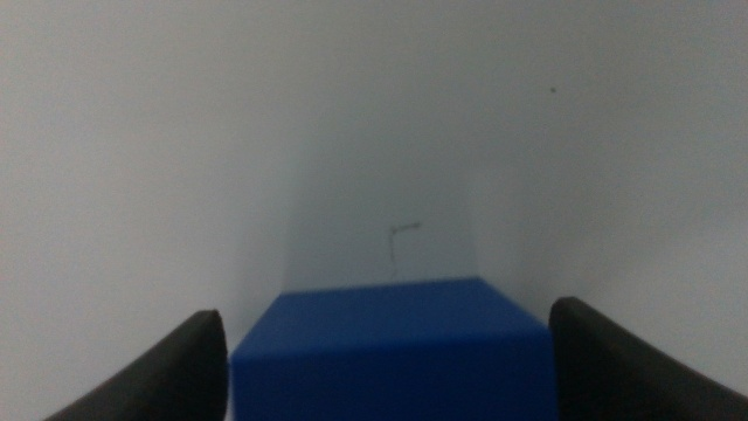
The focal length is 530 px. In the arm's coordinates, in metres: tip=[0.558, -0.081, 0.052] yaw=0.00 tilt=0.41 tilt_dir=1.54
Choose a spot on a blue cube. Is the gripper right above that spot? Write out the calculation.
Blue cube: pixel (392, 350)
Spot straight below the gripper: (396, 340)
Offset right in the image ≈ -0.002 m
Offset up in the image ≈ 0.001 m
Image right, in the arm's axes = (cos(yaw), sin(yaw)) = (cos(0.00), sin(0.00)) = (1.000, 0.000)
Image up, in the arm's axes = (-sin(yaw), cos(yaw)) = (0.000, 1.000)
Move = offset right * image right + offset up * image up = -0.002 * (1.000, 0.000) + 0.001 * (0.000, 1.000) = (-0.002, 0.001) m
Goal = tip + move = (0.558, -0.081) + (-0.002, 0.001) = (0.556, -0.080) m
Length of the move = sqrt((-0.002)^2 + 0.001^2) = 0.002 m
Lined up (within 0.02 m)? 0.002 < 0.02, so yes
